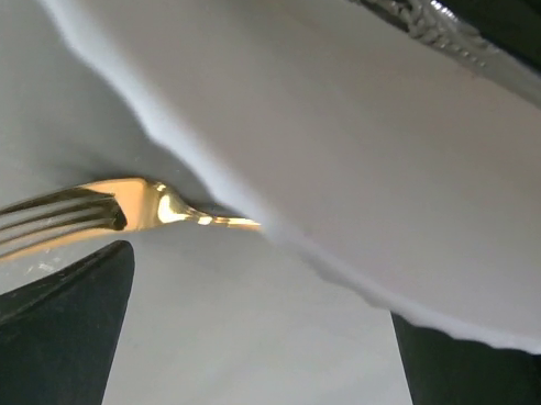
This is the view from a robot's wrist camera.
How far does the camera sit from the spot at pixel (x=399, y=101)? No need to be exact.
The depth of the spot at pixel (x=399, y=101) is 12 centimetres.
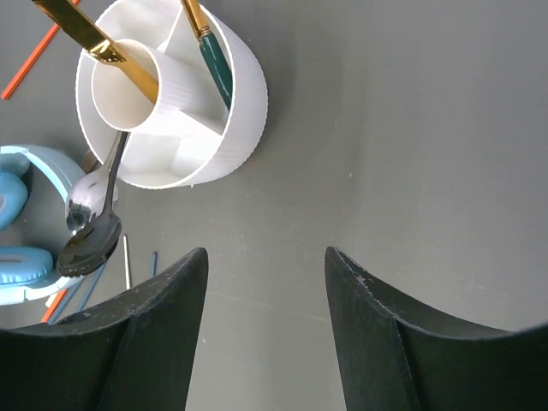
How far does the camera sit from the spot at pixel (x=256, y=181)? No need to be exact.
The depth of the spot at pixel (x=256, y=181) is 34 centimetres.
